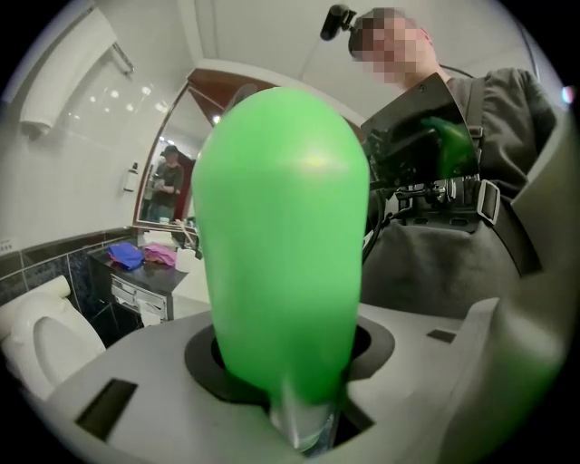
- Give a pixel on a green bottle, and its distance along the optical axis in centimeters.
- <280, 236>, 4.4 cm
